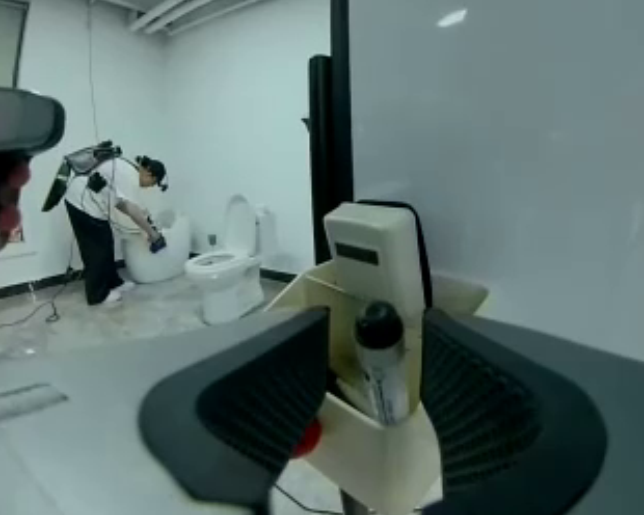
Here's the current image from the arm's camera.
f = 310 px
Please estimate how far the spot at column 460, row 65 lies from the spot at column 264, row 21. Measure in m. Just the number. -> 2.92
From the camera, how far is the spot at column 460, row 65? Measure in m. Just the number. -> 0.15
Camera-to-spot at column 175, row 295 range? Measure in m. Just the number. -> 2.78
